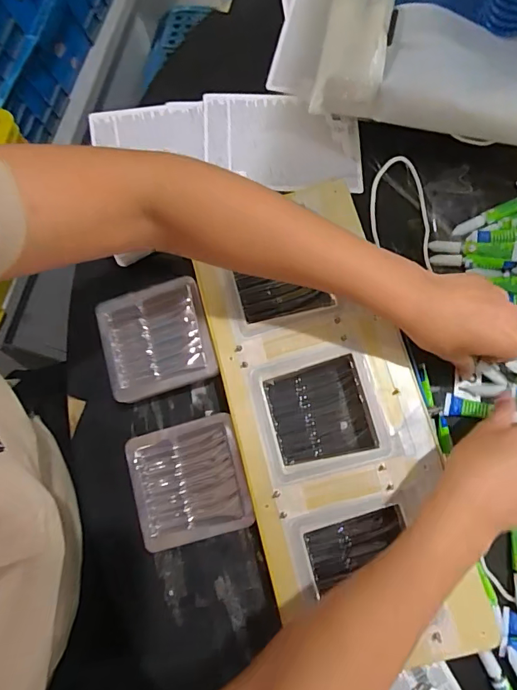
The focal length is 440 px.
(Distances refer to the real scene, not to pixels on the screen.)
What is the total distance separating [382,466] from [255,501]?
0.116 meters

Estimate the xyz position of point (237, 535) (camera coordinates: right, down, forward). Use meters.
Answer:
(-0.020, 0.180, 0.414)

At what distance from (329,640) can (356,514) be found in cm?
10.8

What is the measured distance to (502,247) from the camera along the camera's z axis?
42.1 centimetres

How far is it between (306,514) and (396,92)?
39.4cm

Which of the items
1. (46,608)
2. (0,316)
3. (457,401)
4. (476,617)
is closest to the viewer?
(46,608)

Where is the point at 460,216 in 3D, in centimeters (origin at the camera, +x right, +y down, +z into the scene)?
(20.9, -13.3, 45.5)

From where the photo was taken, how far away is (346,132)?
48.5 centimetres

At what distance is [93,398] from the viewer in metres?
0.458

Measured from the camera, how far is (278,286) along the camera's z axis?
431mm

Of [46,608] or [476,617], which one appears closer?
[46,608]

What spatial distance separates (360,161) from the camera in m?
0.484

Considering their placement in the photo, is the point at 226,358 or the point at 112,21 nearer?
the point at 226,358

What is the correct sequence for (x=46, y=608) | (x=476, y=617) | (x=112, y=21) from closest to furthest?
(x=46, y=608) → (x=476, y=617) → (x=112, y=21)

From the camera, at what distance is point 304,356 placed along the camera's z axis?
405 mm

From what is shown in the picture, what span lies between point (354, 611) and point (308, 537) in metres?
0.094

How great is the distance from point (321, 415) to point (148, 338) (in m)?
0.185

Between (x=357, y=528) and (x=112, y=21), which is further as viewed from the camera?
(x=112, y=21)

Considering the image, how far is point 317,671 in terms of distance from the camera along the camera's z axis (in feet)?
0.911

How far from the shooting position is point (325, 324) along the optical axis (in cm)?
40.8

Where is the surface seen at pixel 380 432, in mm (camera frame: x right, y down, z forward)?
(108, 77, 388)

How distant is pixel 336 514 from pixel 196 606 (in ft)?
0.527

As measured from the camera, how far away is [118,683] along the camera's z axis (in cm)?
39.9
